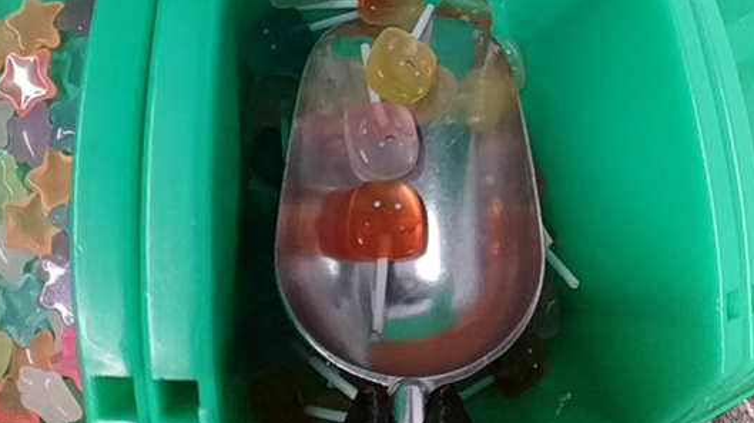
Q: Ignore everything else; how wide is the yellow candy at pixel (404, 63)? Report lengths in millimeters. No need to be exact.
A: 17 mm
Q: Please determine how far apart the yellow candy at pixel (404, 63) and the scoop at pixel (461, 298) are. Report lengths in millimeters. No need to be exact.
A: 60 mm
